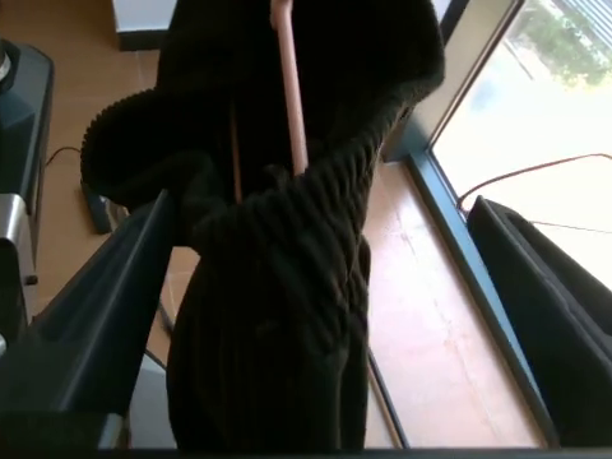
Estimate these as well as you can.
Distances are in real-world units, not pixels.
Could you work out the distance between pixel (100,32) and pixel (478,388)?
The distance of pixel (100,32) from pixel (478,388) is about 2.02 m.
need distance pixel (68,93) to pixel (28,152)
The actual distance between pixel (68,93) and pixel (28,152) is close to 1.39 m.
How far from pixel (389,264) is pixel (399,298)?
Straight-line distance, pixel (399,298) to pixel (389,264): 0.12 m.
